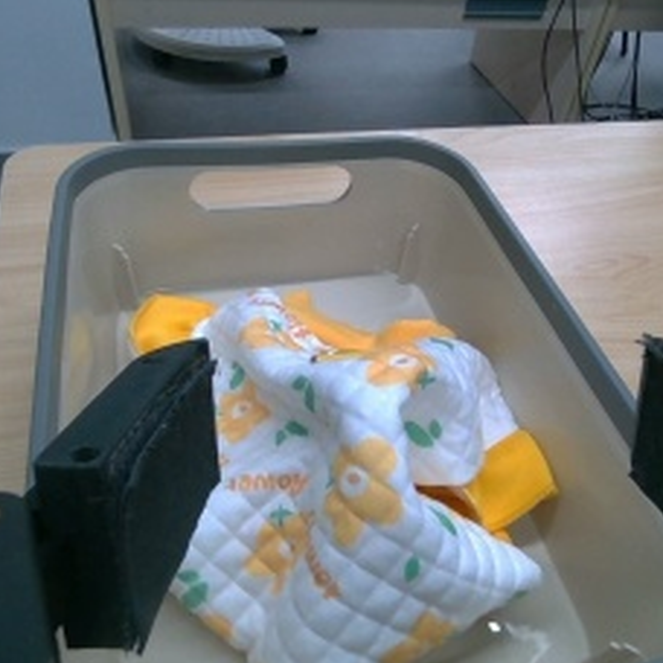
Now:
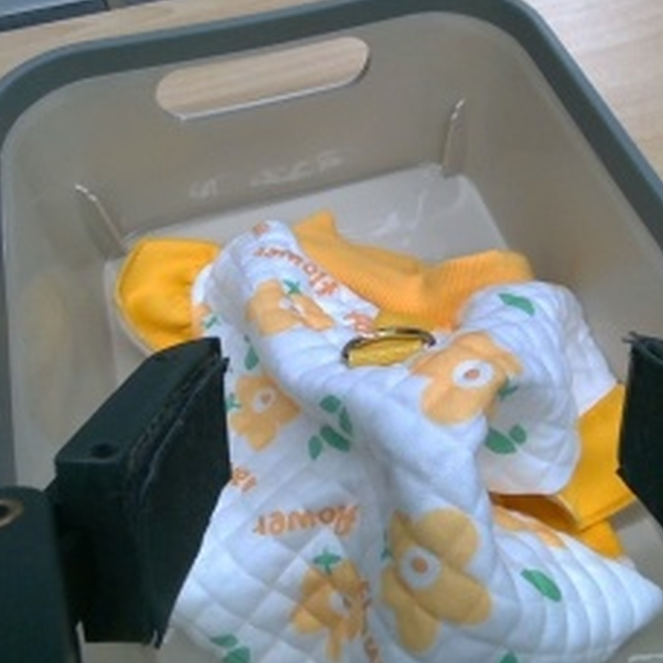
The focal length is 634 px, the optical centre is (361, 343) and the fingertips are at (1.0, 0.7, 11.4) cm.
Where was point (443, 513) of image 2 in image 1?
[374, 441]
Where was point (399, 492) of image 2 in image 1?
[344, 432]
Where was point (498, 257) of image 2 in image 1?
[432, 325]
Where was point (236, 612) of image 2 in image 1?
[203, 551]
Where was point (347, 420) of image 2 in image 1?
[311, 393]
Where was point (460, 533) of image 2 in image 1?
[385, 455]
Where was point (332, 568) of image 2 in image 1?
[284, 520]
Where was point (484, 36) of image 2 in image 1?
[435, 179]
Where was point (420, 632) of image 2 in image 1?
[349, 532]
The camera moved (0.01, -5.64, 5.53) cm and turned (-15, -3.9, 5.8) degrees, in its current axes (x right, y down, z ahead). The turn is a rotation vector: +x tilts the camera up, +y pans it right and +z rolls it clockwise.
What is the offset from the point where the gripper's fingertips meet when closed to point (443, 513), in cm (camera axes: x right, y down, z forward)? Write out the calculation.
Same point in image 1: (374, 441)
Lens distortion: small
Corrected for the turn = (374, 441) rotated by (15, 3.9, -5.8) degrees = (419, 270)
Shift in y = 270 - 513 = -243 px
Pixels from centre = 270 - 343 = -73 px
Depth = (focal length * move down - pixels from centre * move ahead) / shift = (634 * (-5.64) - (-73) * 5.53) / (-243) = (-3575.76 - (-403.69)) / (-243) = -3172.07 / (-243) = 13.1 cm
Right of the camera = (x - centre x) * depth / focal length = (443 - 361) * 13.1 / 634 = 1.7 cm
Down from the camera = (y - centre y) * depth / focal length = (513 - 343) * 13.1 / 634 = 3.5 cm
Offset = (right, down, depth) - fingertips = (1.7, 3.5, 13.1) - (1.0, 0.7, 11.4) = (0.7, 2.8, 1.7) cm
Would closing now pinch that exact spot? no
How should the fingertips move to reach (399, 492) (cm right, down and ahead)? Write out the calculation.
Same point in image 1: (344, 432)
Lens distortion: small
Corrected for the turn = (344, 432) rotated by (15, 3.9, -5.8) degrees = (388, 264)
Shift in y = 264 - 492 = -228 px
Pixels from centre = 264 - 343 = -79 px
Depth = (focal length * move down - pixels from centre * move ahead) / shift = (634 * (-5.64) - (-79) * 5.53) / (-228) = (-3575.76 - (-436.87)) / (-228) = -3138.89 / (-228) = 13.8 cm
Right of the camera = (x - centre x) * depth / focal length = (399 - 361) * 13.8 / 634 = 0.8 cm
Down from the camera = (y - centre y) * depth / focal length = (492 - 343) * 13.8 / 634 = 3.2 cm
Offset = (right, down, depth) - fingertips = (0.8, 3.2, 13.8) - (1.0, 0.7, 11.4) = (-0.2, 2.5, 2.4) cm
Would closing now pinch that exact spot? no
